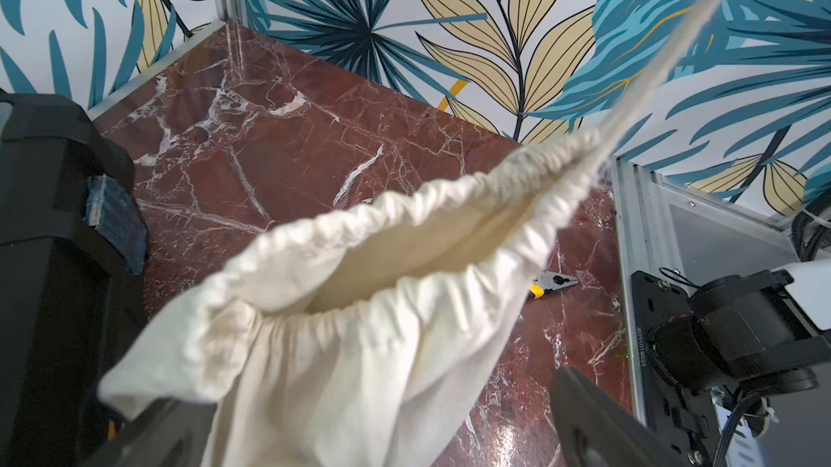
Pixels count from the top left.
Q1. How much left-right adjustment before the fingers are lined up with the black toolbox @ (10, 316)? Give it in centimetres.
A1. Left: 17.6cm

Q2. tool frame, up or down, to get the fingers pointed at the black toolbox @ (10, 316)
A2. Down

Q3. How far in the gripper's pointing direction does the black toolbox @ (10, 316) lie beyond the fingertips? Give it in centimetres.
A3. 6.1cm

